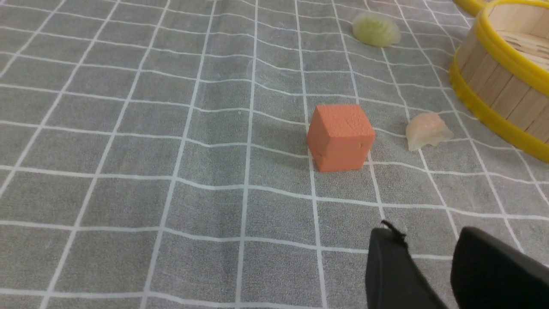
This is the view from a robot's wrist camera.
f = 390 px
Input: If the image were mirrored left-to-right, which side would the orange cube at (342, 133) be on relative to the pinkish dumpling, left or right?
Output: right
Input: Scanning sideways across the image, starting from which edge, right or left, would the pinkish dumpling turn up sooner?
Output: right
